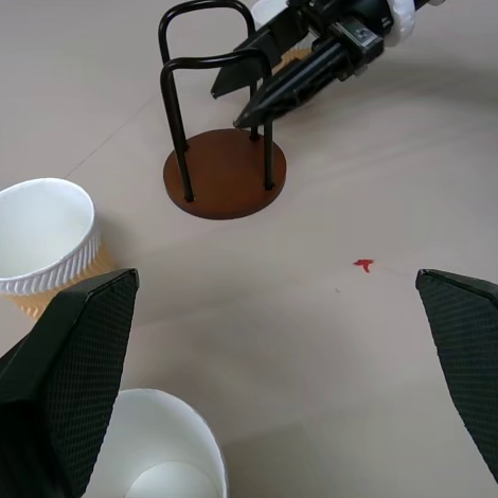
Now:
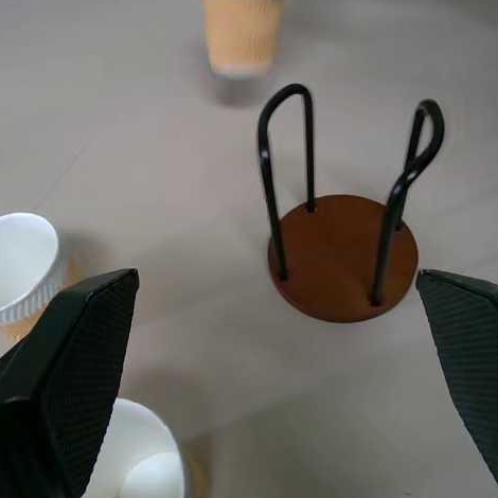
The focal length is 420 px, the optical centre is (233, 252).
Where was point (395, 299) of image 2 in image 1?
hidden
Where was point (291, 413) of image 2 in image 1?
[321, 435]
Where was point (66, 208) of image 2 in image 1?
[91, 188]
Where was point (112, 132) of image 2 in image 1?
[148, 121]
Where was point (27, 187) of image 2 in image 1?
[52, 162]
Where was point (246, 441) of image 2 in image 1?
[268, 459]
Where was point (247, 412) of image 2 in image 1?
[271, 427]
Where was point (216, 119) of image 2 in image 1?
hidden
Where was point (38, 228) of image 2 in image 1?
[72, 198]
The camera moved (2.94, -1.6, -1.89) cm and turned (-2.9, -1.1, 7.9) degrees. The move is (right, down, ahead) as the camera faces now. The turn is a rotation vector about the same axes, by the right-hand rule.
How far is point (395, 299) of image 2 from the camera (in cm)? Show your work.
Same point in image 1: hidden, so can't triangulate
Depth: about 26.9 cm
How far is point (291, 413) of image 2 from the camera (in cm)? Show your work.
Same point in image 1: (321, 435)
Lens distortion: small
With the camera's turn undone = (321, 435) rotated by (2.9, 1.1, -7.9) degrees = (350, 397)
Shift in x = 350 - 291 = 59 px
Pixels from centre = 350 - 233 = 117 px
Depth = (focal length * move right - pixels from centre * move ahead) / shift = (420 * 2.94 - 117 * (-1.89)) / 59 = (1234.8 - (-221.13)) / 59 = 1455.93 / 59 = 24.7 cm
